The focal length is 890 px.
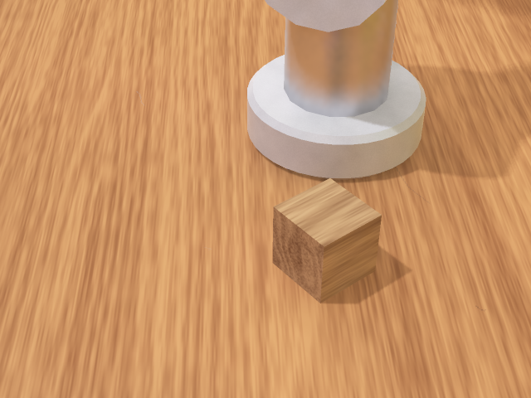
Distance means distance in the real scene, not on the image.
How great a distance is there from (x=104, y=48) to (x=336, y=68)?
24.2 centimetres

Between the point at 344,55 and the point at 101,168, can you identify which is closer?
the point at 344,55

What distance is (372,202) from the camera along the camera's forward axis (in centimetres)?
57.4

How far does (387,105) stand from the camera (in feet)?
1.965

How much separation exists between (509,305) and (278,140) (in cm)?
18.2

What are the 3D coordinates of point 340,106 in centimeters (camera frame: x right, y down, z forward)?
(4.9, -6.0, 58.3)

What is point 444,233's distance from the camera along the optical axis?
1.808 feet

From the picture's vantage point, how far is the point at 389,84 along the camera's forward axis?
619mm

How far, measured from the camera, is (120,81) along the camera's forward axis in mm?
686

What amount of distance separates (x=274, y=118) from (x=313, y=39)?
6.0 cm

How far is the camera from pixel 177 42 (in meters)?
0.735

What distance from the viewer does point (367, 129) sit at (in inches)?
22.70

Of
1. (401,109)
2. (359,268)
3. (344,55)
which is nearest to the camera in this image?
(359,268)

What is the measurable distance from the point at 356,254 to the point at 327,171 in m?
0.097

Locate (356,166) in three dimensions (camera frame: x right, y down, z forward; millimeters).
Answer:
(59, -21, 582)

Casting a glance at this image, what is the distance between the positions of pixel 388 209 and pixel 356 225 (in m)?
0.084

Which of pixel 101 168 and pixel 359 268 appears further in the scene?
pixel 101 168

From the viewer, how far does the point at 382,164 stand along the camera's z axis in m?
0.588

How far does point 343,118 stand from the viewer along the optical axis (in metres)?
0.587

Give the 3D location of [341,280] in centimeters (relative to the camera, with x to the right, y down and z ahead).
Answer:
(4.3, 4.6, 50.5)

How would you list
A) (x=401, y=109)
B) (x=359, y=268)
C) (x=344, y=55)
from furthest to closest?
(x=401, y=109)
(x=344, y=55)
(x=359, y=268)

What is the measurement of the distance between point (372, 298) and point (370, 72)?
153mm
